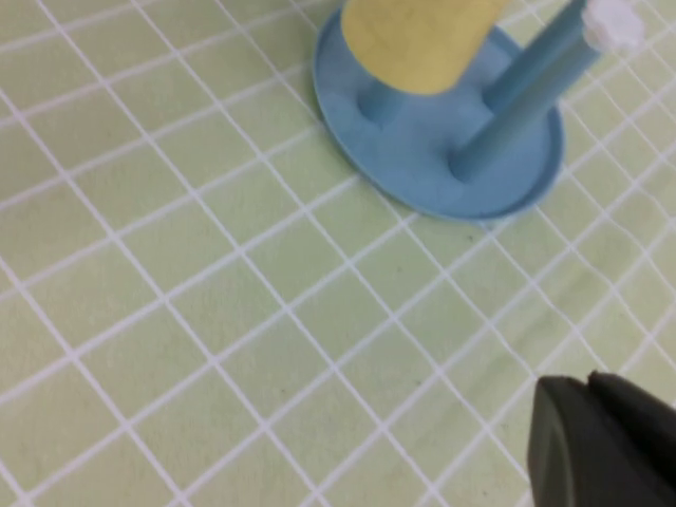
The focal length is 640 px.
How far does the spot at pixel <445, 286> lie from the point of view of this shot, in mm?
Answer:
369 mm
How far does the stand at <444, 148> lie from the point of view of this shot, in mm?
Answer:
408 mm
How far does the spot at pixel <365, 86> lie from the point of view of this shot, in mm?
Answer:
402 mm
